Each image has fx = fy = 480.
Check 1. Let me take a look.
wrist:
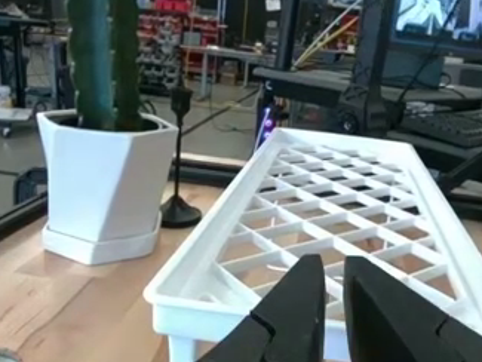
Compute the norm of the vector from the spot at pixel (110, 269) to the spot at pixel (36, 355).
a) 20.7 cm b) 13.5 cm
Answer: b
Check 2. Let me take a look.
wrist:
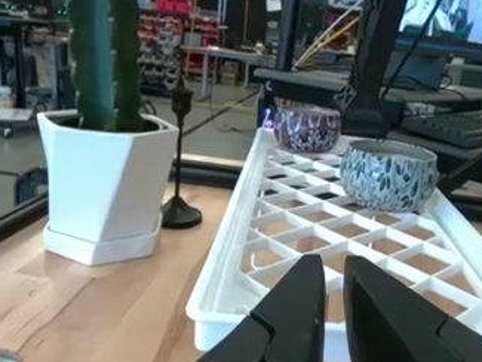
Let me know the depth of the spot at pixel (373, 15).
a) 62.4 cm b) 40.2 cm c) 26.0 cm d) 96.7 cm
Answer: a
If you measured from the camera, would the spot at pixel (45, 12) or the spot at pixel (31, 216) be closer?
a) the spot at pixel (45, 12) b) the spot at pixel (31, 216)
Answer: b
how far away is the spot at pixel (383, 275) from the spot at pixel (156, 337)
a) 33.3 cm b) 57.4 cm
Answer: a
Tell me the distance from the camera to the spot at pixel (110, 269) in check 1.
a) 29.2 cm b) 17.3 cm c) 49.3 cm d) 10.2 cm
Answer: c
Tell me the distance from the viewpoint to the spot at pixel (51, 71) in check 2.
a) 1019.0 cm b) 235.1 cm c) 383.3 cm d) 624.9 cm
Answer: c
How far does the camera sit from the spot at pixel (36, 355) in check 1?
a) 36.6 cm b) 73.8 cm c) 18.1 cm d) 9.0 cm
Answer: a
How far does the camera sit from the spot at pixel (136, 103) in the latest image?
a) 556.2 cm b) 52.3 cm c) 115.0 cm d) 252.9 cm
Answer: b
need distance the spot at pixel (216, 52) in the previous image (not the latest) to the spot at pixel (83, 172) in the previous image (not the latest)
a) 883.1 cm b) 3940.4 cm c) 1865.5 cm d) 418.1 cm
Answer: d
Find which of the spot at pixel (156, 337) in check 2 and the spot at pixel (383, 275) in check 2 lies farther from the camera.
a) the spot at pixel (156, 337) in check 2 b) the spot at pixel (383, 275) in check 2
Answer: a
